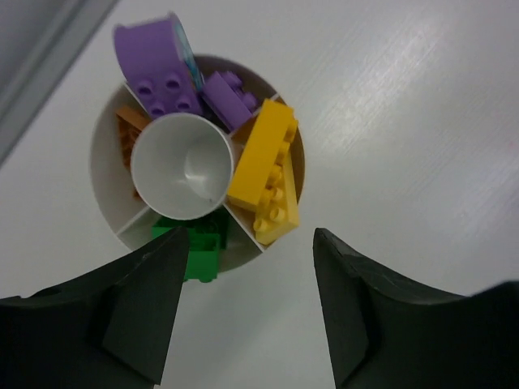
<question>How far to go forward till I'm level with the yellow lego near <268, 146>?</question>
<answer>5.5 centimetres</answer>
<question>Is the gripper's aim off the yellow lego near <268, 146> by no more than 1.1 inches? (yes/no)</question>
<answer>yes</answer>
